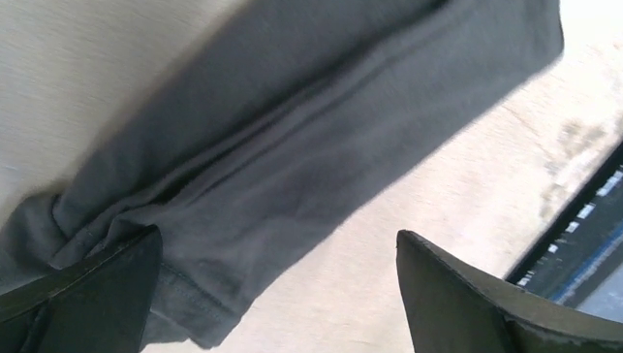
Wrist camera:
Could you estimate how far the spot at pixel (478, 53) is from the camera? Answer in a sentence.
The estimated depth of the spot at pixel (478, 53) from the camera is 161 millimetres.
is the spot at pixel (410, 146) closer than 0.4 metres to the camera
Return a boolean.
True
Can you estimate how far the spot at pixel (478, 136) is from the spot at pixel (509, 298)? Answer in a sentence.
The vector from the spot at pixel (509, 298) to the spot at pixel (478, 136) has a length of 125 millimetres.
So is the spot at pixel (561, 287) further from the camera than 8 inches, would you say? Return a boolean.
True
